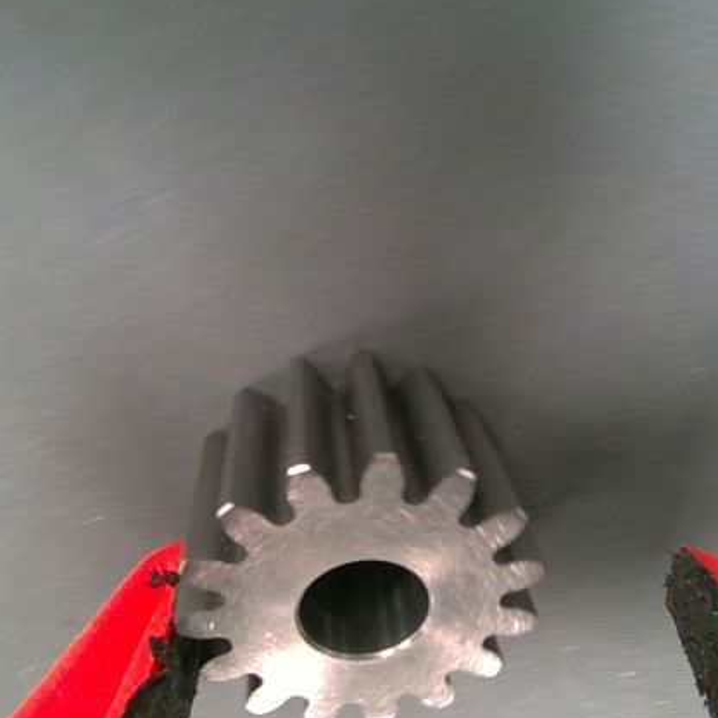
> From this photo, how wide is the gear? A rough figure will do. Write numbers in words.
four centimetres
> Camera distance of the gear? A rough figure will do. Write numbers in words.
seven centimetres
